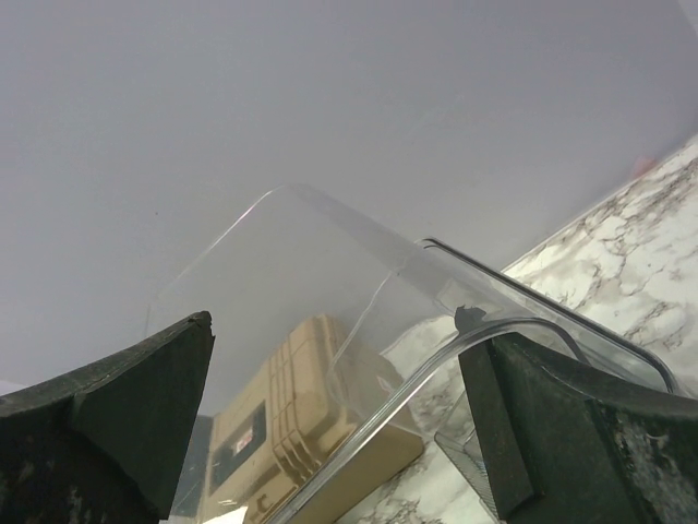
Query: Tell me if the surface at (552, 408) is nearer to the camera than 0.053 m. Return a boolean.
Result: False
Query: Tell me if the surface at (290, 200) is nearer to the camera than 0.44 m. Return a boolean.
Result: False
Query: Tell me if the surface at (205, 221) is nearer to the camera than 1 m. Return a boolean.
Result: True
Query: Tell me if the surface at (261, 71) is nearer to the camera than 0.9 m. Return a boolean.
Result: True
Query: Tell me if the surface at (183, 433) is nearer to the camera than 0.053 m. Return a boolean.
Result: False
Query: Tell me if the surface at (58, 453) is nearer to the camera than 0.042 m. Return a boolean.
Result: False
